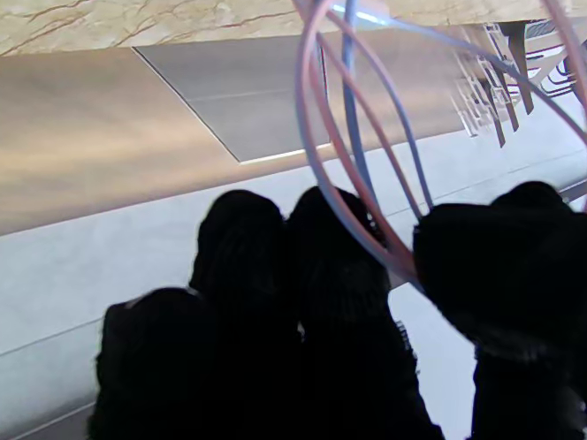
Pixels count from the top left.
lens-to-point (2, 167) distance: 43.9 centimeters
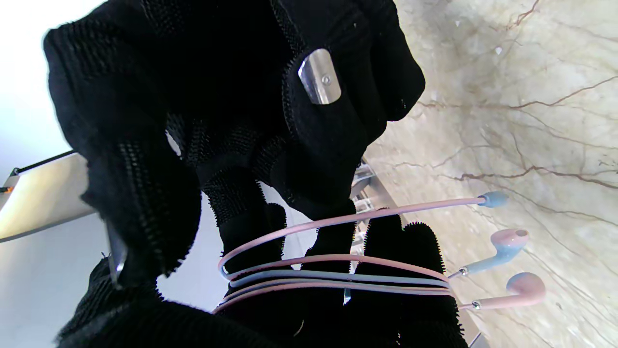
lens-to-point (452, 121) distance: 27.8 centimeters
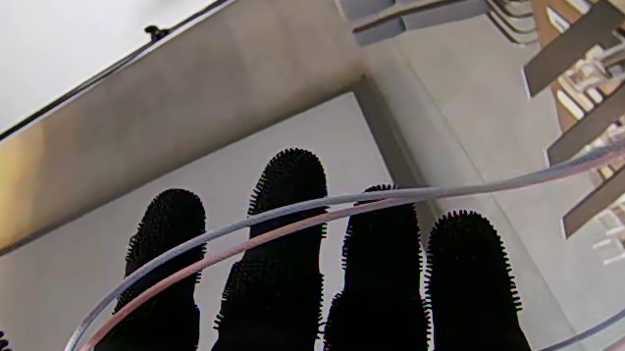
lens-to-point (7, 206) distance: 98.7 centimeters
